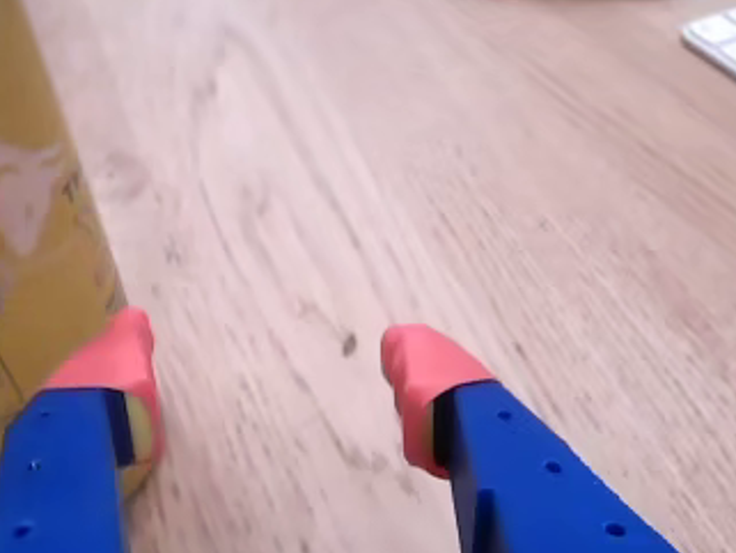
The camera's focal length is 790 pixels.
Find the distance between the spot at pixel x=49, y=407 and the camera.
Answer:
roughly 0.112 meters
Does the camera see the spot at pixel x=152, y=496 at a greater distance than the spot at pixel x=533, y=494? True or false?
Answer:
true
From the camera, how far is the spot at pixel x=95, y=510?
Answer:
roughly 0.090 meters
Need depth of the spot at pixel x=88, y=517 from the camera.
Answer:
roughly 0.089 meters
